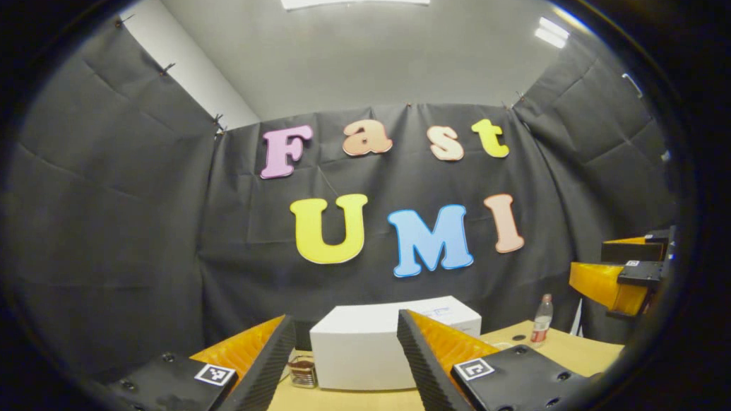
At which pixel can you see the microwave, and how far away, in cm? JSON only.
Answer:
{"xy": [376, 347], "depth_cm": 45.2}

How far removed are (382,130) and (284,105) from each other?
2102 mm

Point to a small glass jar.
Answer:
[302, 371]

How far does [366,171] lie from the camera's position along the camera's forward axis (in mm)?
1113

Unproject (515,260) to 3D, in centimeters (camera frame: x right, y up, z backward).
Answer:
(74.1, -28.7, -89.2)

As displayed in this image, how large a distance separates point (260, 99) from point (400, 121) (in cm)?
227.0

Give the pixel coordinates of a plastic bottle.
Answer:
(542, 320)

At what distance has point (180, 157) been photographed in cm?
83.7

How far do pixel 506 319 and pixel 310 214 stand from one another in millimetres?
1098

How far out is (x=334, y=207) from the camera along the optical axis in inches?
40.52

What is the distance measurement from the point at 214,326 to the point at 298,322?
0.442 meters

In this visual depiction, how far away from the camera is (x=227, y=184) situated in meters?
1.035

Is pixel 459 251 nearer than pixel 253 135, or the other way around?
pixel 459 251

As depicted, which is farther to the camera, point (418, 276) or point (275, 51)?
point (275, 51)

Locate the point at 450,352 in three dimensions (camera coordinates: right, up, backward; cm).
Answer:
(4.3, -7.7, -8.0)

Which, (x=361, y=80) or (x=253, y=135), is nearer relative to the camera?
(x=253, y=135)

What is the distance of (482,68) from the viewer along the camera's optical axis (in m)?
1.871

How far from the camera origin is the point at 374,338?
45.9 centimetres

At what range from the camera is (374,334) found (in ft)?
1.515

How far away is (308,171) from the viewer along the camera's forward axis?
1.130m
